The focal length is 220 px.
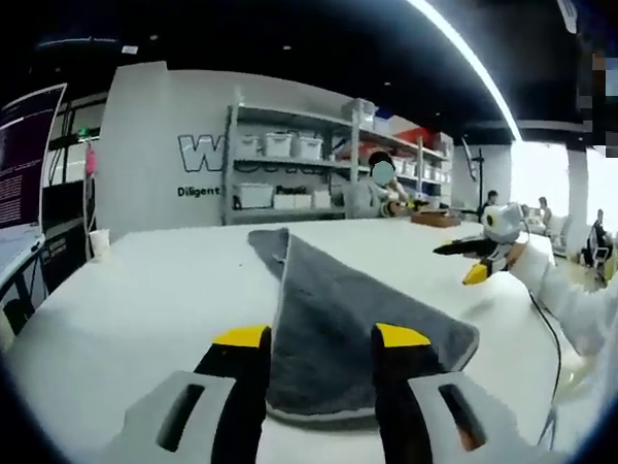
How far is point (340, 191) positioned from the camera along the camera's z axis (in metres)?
3.194

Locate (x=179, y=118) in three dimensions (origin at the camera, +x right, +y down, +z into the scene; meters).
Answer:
(-1.592, -1.372, 2.052)

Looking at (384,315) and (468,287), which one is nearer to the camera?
(384,315)

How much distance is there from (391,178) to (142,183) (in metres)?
2.716

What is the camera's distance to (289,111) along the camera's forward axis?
6.990ft

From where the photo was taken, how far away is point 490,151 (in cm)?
401.6

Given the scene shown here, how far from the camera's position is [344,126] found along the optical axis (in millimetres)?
2568

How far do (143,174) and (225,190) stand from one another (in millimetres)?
1075

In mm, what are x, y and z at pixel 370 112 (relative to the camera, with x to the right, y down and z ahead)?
(850, -1684, 2672)

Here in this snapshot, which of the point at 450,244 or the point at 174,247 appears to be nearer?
the point at 450,244

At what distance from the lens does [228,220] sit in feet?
6.801

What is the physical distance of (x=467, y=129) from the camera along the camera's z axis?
3.790 m

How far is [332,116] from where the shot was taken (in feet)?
10.055

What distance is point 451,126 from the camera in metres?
3.822

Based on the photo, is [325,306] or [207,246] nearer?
[325,306]

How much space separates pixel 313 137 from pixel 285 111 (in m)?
0.923

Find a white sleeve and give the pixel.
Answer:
(562, 293)

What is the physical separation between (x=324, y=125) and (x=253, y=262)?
8.407 ft
